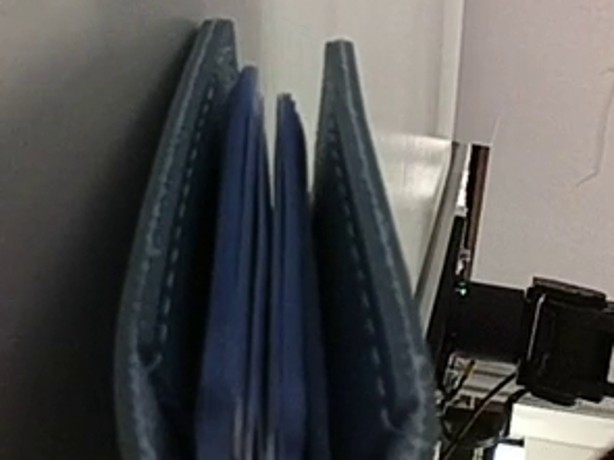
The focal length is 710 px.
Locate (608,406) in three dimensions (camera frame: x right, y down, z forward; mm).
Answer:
(230, 135, 499)

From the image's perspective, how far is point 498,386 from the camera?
551 mm

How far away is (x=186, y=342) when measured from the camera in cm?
6.0

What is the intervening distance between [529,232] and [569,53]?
197mm

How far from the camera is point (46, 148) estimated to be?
0.061 meters

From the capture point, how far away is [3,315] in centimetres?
5.9

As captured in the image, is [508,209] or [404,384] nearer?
[404,384]

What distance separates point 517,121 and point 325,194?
61.3cm

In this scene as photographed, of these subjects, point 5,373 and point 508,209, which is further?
point 508,209

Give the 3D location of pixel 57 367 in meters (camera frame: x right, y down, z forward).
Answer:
(-0.026, 0.014, 0.070)

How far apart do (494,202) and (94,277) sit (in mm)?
667

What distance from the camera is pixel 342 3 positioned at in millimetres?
160

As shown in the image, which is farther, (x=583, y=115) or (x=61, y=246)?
(x=583, y=115)

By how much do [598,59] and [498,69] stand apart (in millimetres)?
93

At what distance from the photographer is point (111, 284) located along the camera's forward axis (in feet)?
0.254

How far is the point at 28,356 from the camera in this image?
0.210ft

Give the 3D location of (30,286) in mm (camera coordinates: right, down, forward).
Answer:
(-26, 5, 62)

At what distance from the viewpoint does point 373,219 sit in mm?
65

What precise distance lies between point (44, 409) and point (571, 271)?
0.727m

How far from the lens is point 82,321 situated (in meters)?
0.073

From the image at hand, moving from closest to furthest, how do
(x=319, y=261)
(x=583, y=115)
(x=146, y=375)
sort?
(x=146, y=375)
(x=319, y=261)
(x=583, y=115)

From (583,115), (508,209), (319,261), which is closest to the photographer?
(319,261)
